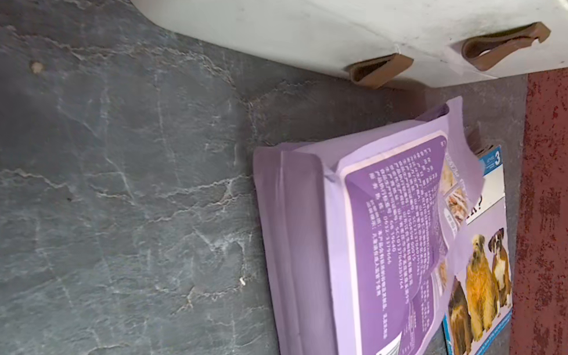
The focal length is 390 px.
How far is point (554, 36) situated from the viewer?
0.184 m

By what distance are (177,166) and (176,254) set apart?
0.041 metres

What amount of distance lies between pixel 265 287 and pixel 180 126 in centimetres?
10.1

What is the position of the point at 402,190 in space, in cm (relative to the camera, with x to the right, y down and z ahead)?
(6.6, 0.7, 20.7)

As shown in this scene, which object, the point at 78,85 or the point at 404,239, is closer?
the point at 78,85

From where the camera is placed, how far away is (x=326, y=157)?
0.179 metres

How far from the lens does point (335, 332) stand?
0.192 metres

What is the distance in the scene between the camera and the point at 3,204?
0.164 meters

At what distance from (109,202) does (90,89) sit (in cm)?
4.5

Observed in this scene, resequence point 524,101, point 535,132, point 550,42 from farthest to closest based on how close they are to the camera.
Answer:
point 535,132 → point 524,101 → point 550,42

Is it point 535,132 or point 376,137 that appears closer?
point 376,137

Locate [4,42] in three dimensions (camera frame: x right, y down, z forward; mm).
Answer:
(-101, -46, 165)

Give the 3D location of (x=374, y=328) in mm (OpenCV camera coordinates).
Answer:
(48, 75, 198)

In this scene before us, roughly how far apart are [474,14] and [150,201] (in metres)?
0.166

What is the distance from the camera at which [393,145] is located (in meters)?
0.207

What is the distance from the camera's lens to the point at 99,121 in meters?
0.185

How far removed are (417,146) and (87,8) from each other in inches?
6.75

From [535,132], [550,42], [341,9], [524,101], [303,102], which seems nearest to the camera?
[341,9]

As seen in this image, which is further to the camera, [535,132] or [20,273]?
[535,132]

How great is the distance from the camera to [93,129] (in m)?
0.183

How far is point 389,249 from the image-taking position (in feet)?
0.655

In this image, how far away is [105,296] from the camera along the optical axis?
0.606 ft

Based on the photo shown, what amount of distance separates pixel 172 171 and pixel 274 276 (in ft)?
0.258
